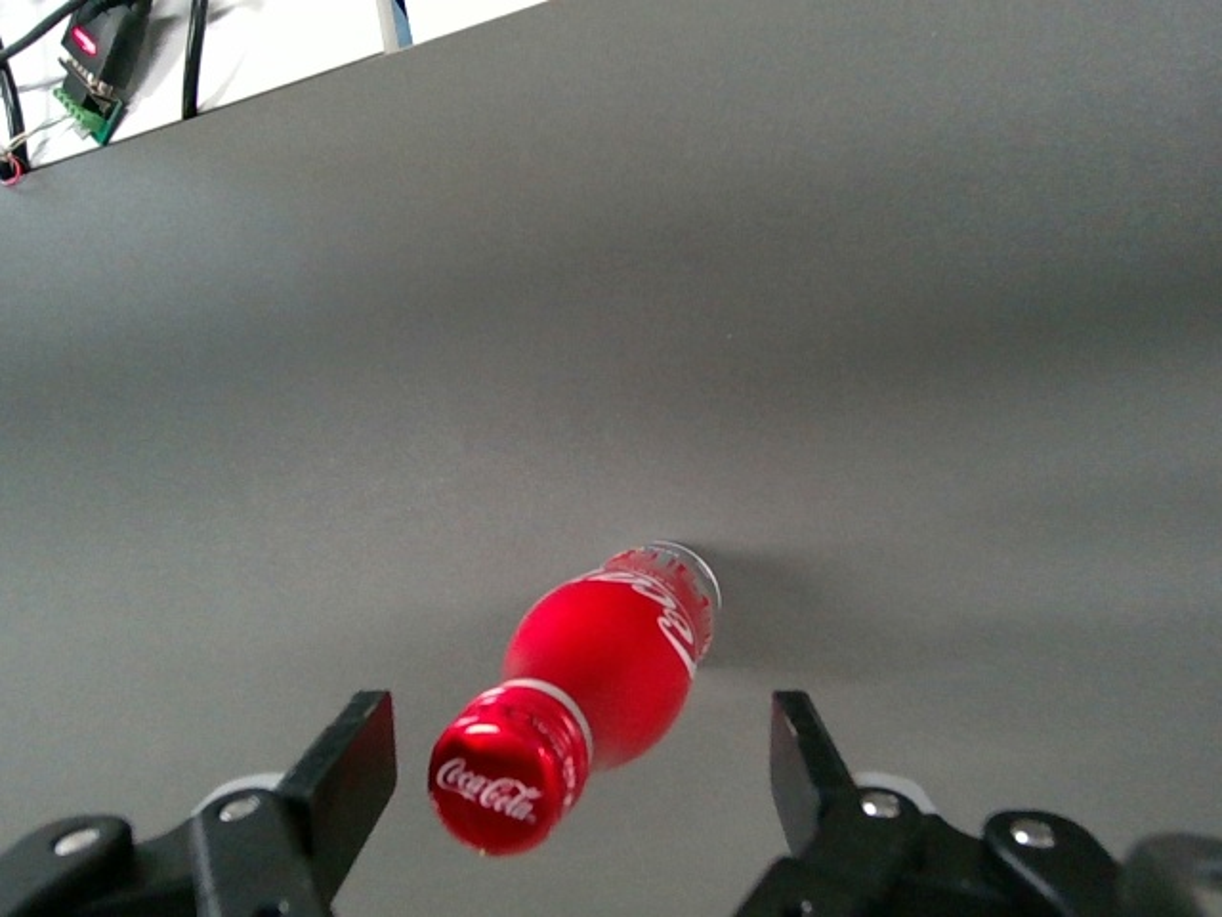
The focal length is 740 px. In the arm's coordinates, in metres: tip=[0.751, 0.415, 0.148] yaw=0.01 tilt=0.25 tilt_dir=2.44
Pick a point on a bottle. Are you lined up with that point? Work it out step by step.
Bottle: pixel (600, 660)
Spot straight below the gripper: (573, 712)
Gap right in the picture: about 0.006 m
Gap up in the picture: about 0.011 m
Picture right, in the arm's axes = (cos(yaw), sin(yaw)) = (cos(0.01), sin(0.01)) = (1.000, 0.010)
Picture up, in the arm's axes = (-sin(yaw), cos(yaw)) = (-0.010, 1.000)
Move = gap right * picture right + gap up * picture up = 0.006 * (1.000, 0.010) + 0.011 * (-0.010, 1.000) = (0.006, 0.011) m
Target = tip + move = (0.751, 0.415) + (0.006, 0.011) = (0.757, 0.426) m
Length of the move = sqrt(0.006^2 + 0.011^2) = 0.013 m
Lined up (within 0.02 m)? 0.013 < 0.02, so yes
